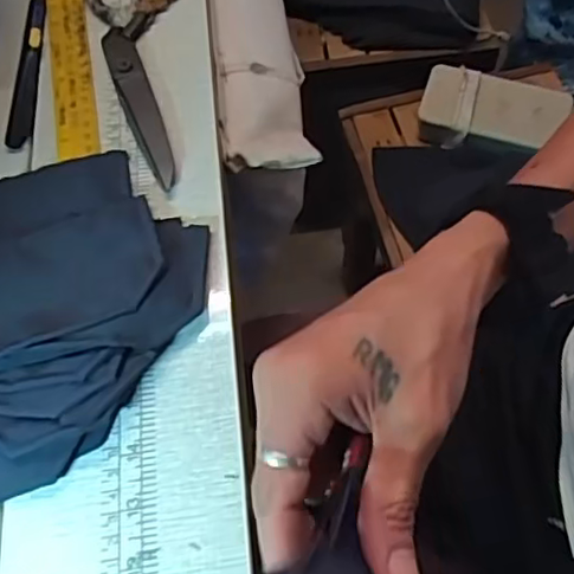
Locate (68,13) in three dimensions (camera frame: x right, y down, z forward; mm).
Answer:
(-153, -192, 496)

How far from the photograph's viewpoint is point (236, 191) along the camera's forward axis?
0.534 meters

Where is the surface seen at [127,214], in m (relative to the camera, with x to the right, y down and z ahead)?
(-0.091, -0.043, 0.422)

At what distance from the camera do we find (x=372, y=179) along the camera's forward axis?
0.804 meters

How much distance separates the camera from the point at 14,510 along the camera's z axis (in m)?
0.368

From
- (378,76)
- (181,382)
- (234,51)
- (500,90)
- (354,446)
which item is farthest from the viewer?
(378,76)

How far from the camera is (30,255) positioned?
0.411m

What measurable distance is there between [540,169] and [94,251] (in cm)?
24.4

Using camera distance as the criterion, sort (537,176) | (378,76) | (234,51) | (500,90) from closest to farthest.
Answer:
(537,176), (234,51), (500,90), (378,76)

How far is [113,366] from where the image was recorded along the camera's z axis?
378mm

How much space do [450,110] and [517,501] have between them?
0.434 metres

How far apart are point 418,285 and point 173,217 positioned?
17.8cm

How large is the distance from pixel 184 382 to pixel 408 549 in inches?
6.13

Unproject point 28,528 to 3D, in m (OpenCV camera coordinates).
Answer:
(-0.119, 0.110, 0.366)

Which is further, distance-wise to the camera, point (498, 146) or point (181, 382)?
point (498, 146)

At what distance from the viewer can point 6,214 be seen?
430 millimetres

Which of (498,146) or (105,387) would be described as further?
(498,146)

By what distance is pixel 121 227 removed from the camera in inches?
16.41

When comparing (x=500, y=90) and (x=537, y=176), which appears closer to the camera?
(x=537, y=176)

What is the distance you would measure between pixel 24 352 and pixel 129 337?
5.2 cm

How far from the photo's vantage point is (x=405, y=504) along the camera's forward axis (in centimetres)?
28.0

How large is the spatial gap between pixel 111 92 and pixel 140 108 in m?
0.026

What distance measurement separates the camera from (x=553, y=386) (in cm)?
54.3
